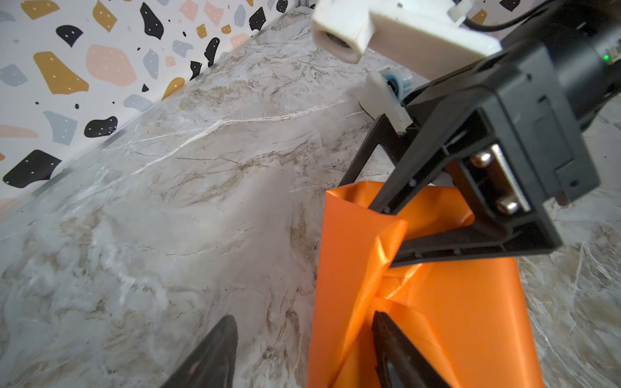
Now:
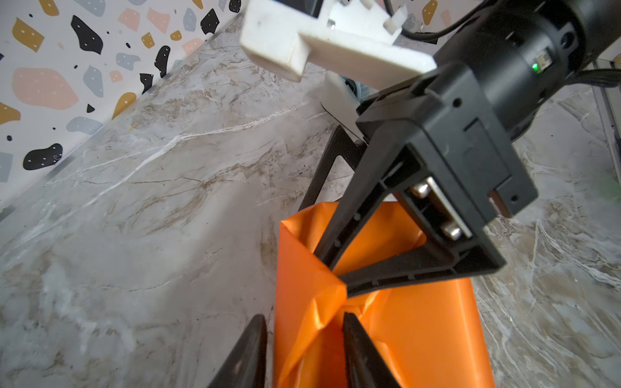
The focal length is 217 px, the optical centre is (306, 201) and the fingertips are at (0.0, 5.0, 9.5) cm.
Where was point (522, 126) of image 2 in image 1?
[584, 122]
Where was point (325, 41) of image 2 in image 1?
[393, 20]
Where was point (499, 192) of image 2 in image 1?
[559, 175]
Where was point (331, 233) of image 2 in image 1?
[383, 197]
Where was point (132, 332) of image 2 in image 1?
[165, 292]
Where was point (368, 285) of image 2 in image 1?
[411, 257]
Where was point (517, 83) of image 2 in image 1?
[587, 72]
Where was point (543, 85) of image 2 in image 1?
[612, 79]
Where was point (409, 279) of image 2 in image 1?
[455, 254]
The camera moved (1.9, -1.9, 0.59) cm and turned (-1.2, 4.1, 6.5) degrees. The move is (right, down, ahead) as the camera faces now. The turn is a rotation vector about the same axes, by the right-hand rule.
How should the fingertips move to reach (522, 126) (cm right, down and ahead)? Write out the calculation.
In image 1: (584, 122)
Lens distortion: small
Without the rotation = (584, 122) rotated by (1.2, -4.1, -6.5) degrees = (539, 95)
Disparity in y = 95 − 126 = -31 px
Pixels from centre = 95 − 201 = -106 px
Depth = (focal length × move down − pixels from centre × move ahead) / disparity = (217 × (-1.9) − (-106) × 0.59) / (-31) = (-412.3 − (-62.54)) / (-31) = -349.76 / (-31) = 11.3 cm
Right of the camera ≈ 11.2 cm
Down from the camera ≈ -3.7 cm
From the fingertips = (right, down, depth) − fingertips = (11.2, -3.7, 11.3) − (0.0, 5.0, 9.5) = (11.2, -8.7, 1.8) cm
Is that point where the fingertips would close? no
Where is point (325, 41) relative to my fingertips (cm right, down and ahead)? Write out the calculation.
In image 1: (393, 20)
Lens distortion: small
Without the rotation = (393, 20) rotated by (1.2, -4.1, -6.5) degrees = (356, 9)
Disparity in y = 9 − 41 = -32 px
Pixels from centre = 9 − 201 = -192 px
Depth = (focal length × move down − pixels from centre × move ahead) / disparity = (217 × (-1.9) − (-192) × 0.59) / (-32) = (-412.3 − (-113.28)) / (-32) = -299.02 / (-32) = 9.3 cm
Right of the camera ≈ 0.8 cm
Down from the camera ≈ -6.5 cm
From the fingertips = (right, down, depth) − fingertips = (0.8, -6.5, 9.3) − (0.0, 5.0, 9.5) = (0.8, -11.5, -0.2) cm
Is that point where the fingertips would close? no
